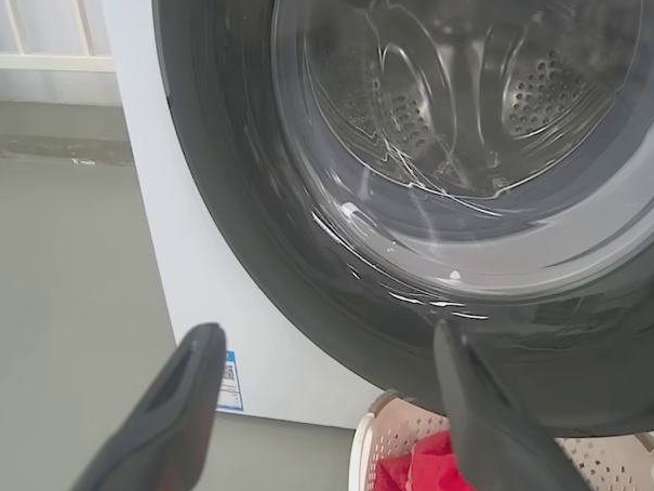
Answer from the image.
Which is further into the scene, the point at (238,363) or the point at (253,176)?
The point at (238,363).
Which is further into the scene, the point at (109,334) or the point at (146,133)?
The point at (109,334).
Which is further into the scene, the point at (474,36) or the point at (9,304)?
The point at (9,304).
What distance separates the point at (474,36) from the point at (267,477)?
519 millimeters.
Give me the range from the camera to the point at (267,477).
617 millimeters.
